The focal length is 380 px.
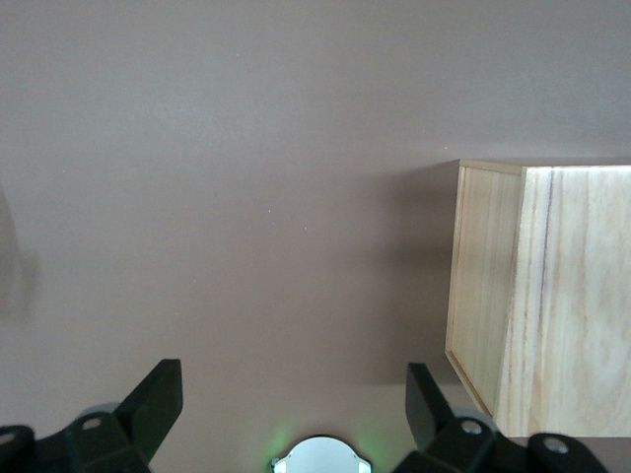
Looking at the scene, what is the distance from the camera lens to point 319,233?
641mm

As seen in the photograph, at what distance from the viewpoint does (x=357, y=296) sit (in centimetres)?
66.7

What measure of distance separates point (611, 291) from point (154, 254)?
0.657m

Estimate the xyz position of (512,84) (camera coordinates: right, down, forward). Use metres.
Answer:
(0.298, -0.241, 0.583)

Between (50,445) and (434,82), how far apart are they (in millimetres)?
618

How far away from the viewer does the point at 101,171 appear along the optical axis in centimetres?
62.0

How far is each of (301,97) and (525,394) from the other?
20.31 inches

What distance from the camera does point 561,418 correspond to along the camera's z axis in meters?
0.478

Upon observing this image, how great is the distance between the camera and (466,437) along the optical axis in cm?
10.1

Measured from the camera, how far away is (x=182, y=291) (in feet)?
2.190

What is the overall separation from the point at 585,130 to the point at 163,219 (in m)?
0.696

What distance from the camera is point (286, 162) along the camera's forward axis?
61.4cm

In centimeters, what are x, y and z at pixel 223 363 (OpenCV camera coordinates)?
(-17.5, 22.5, 70.0)

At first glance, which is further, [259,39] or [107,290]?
[107,290]

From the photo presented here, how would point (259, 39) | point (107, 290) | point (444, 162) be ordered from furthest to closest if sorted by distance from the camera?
point (107, 290), point (444, 162), point (259, 39)

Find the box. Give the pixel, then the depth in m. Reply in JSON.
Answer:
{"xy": [552, 315], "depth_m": 0.445}

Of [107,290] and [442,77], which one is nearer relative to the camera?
[442,77]

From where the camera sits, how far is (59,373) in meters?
0.708
